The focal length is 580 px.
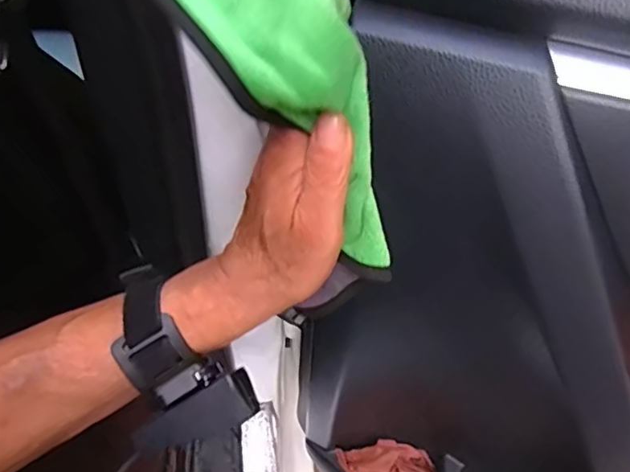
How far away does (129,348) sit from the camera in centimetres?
31.2

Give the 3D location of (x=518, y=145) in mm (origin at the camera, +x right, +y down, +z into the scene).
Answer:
(96, -43, 271)

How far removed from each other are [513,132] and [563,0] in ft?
0.20

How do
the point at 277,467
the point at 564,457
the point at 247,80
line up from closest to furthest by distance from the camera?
the point at 247,80
the point at 564,457
the point at 277,467

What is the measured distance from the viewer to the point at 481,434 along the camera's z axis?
0.59 metres

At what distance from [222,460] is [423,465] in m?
0.24

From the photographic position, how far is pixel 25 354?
0.31 m

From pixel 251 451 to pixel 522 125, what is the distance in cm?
60.3

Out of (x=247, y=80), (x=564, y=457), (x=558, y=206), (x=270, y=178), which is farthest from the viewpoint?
(x=564, y=457)

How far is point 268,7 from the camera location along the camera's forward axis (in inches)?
9.88

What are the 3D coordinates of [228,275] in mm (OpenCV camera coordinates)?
(-47, 21, 320)

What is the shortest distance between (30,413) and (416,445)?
411 mm

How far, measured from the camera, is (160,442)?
0.33 meters

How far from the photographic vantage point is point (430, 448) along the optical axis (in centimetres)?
60.3

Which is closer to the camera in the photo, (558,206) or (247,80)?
(247,80)

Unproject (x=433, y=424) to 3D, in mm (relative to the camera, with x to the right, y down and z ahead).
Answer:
(122, 194, 602)

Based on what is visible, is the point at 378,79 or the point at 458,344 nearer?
the point at 378,79

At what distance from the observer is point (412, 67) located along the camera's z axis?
274 millimetres

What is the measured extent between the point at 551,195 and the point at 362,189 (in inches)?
3.64

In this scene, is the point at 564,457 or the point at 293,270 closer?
the point at 293,270

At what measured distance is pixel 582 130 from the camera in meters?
0.26

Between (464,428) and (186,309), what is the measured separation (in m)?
0.39

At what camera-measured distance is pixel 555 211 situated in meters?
0.28
